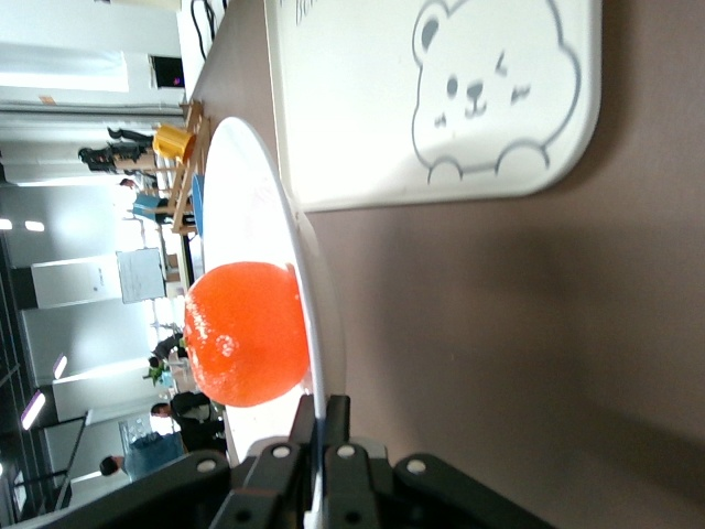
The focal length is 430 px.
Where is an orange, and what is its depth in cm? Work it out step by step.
Location: (243, 331)
Edges: (233, 263), (256, 403)
Size in the image = sqrt((256 - 233)^2 + (403 - 263)^2) = 142 px
Physical size ≈ 7.3 cm
Depth = focal length * physical size / size in the image = 430 * 7.3 / 142 = 22.1 cm
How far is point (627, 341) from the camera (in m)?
0.16
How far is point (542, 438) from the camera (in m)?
0.20
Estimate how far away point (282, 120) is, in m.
0.47
